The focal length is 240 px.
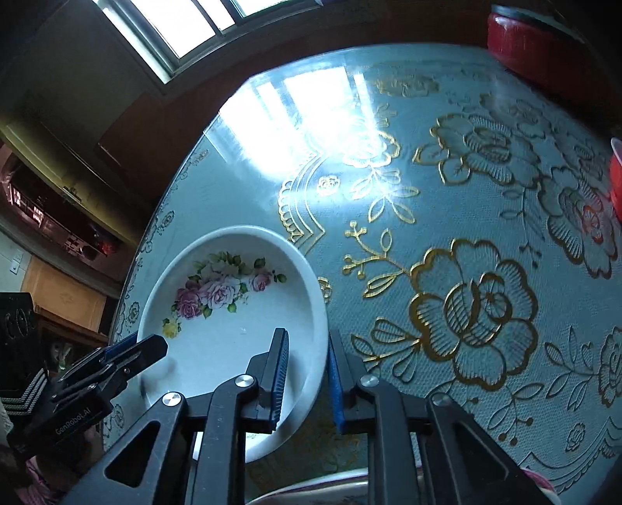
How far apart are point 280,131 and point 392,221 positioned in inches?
7.79

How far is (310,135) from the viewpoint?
0.231 m

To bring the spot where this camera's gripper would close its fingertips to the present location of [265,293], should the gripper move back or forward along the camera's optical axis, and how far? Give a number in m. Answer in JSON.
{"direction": "forward", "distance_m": 0.021}

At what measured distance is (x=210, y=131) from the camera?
14.00 inches

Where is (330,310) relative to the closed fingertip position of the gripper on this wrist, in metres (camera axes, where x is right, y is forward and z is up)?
(0.013, 0.012, 0.012)

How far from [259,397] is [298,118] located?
0.990 ft

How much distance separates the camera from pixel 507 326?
9.6cm

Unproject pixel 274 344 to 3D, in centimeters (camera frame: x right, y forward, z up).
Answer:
(-1.4, 10.1, -3.3)

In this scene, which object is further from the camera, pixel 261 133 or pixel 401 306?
pixel 261 133

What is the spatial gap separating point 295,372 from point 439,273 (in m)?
0.099

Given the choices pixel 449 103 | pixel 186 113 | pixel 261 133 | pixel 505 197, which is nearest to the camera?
pixel 505 197

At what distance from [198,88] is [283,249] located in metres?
1.487

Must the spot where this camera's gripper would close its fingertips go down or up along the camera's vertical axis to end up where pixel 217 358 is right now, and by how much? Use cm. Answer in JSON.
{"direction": "down", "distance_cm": 2.2}

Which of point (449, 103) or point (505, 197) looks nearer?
point (505, 197)

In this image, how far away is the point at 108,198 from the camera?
150.3 cm

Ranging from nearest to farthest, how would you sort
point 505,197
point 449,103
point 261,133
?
point 505,197 → point 449,103 → point 261,133

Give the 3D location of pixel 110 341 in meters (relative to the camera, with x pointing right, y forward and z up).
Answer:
(-0.243, 0.214, -0.089)

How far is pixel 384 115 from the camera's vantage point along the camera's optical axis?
208mm

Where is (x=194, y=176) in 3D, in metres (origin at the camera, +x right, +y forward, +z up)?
(-0.155, 0.289, 0.131)

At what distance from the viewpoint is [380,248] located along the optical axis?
0.147 metres

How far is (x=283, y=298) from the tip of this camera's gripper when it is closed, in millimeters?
28

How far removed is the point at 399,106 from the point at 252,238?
8.83 inches

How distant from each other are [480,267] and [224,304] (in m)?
0.170

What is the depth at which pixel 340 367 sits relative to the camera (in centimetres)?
8.6

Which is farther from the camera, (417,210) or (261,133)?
(261,133)

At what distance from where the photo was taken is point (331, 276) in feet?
0.494

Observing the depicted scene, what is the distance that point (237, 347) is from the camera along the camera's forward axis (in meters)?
0.142
